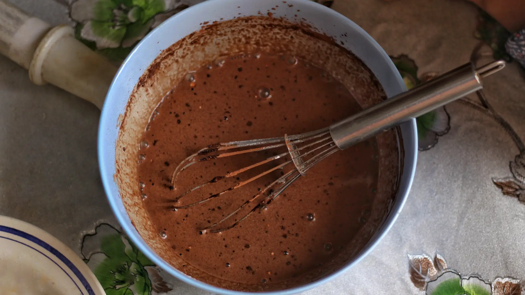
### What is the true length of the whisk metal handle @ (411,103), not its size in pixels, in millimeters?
110

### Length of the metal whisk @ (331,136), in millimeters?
225

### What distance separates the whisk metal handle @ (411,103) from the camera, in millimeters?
316

